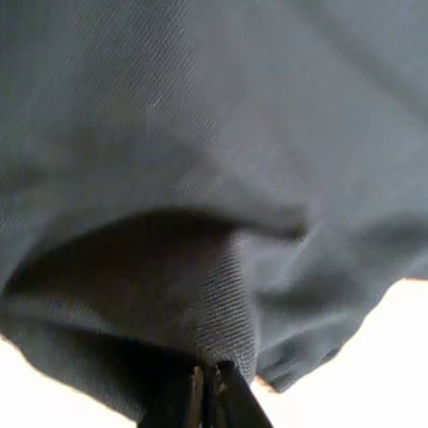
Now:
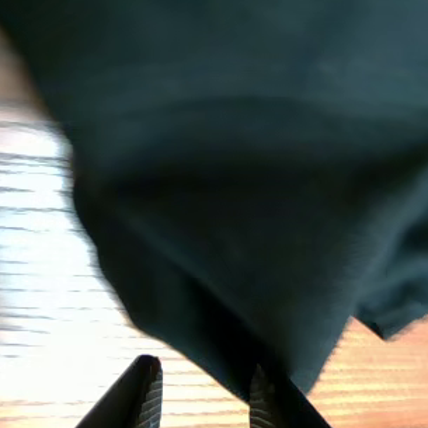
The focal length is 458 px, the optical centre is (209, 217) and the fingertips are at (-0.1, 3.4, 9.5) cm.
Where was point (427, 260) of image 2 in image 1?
[301, 325]
